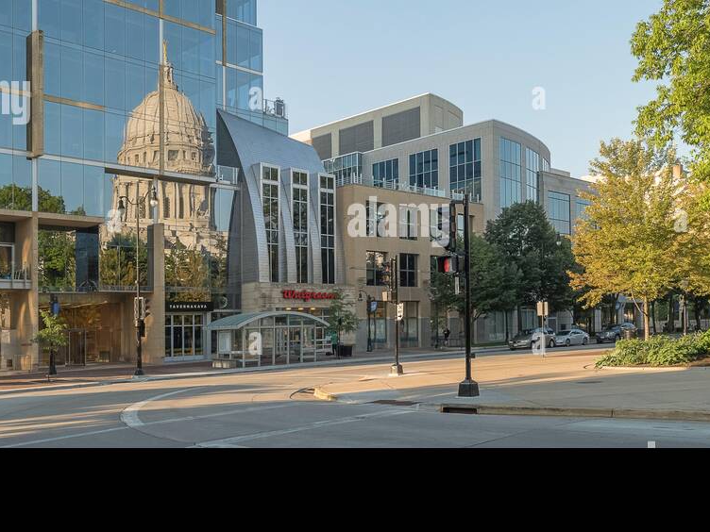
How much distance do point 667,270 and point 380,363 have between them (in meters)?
15.6

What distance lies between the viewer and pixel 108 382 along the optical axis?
32.5 metres

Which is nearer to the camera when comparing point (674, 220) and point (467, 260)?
point (467, 260)

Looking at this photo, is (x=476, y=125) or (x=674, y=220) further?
(x=476, y=125)

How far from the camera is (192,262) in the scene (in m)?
48.2

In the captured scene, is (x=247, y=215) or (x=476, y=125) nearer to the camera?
(x=247, y=215)

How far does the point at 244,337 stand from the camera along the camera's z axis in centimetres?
4051

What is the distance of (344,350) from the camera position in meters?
48.1

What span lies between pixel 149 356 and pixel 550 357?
934 inches

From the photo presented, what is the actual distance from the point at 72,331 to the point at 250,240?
12.3m

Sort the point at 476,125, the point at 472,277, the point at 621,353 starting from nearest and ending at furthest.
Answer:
the point at 621,353
the point at 472,277
the point at 476,125

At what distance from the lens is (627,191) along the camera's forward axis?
36.9 m

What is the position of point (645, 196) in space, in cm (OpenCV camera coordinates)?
(1479, -353, 3739)

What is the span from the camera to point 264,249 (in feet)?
166

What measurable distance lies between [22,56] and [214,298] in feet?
58.8

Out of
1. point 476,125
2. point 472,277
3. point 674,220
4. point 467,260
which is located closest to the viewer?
point 467,260

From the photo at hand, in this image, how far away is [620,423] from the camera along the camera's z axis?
1310 centimetres

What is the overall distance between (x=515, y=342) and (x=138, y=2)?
110 feet

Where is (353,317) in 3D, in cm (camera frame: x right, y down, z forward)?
(-6, 353, 5140)

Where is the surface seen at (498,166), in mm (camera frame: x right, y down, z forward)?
(14381, -9924, 74037)

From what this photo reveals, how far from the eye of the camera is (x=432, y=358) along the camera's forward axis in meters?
44.4

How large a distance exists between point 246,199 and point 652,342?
103ft

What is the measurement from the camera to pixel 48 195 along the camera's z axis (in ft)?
138
